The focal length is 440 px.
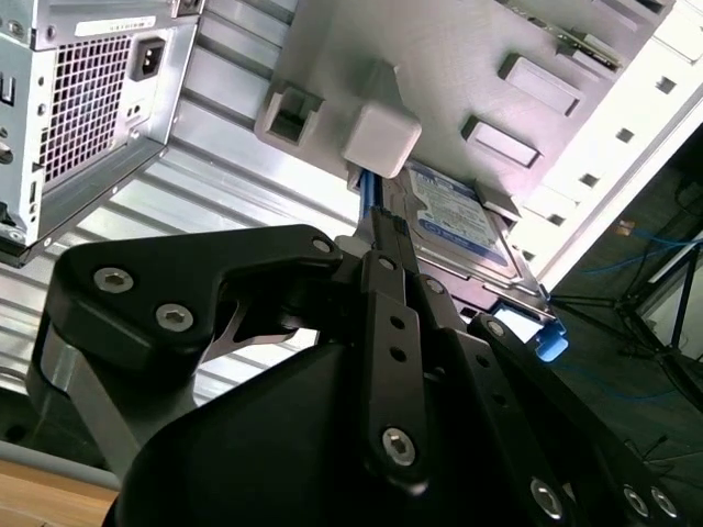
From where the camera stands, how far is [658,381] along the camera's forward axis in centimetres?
154.4

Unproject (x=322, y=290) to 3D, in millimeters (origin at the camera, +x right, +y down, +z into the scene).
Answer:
(-7, 8, 112)

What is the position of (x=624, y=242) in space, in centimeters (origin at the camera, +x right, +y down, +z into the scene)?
(81.5, -5.7, 128.1)

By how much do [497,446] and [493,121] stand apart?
28.7 cm

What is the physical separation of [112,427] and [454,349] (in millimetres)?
68

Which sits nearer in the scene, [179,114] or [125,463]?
[125,463]

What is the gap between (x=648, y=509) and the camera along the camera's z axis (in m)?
0.077

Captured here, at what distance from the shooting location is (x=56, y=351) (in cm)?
7.6

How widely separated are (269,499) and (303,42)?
30.0 cm

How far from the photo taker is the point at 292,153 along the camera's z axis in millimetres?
335

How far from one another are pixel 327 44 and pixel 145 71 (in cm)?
12.0

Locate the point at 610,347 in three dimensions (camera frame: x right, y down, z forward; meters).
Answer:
(0.881, 0.293, 1.462)

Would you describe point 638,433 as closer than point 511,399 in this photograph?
No

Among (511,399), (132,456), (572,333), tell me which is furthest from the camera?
(572,333)

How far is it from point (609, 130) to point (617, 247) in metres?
1.146

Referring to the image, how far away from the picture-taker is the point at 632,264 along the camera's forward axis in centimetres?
131.4

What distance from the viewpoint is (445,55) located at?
29.3 cm

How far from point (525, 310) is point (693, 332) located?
1434 millimetres

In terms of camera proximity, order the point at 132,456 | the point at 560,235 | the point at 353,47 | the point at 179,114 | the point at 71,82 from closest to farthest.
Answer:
the point at 132,456 < the point at 71,82 < the point at 353,47 < the point at 179,114 < the point at 560,235

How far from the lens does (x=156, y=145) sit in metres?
0.325

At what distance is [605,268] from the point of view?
132.6 centimetres

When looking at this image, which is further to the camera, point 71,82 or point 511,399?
point 71,82

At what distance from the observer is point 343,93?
0.311 metres
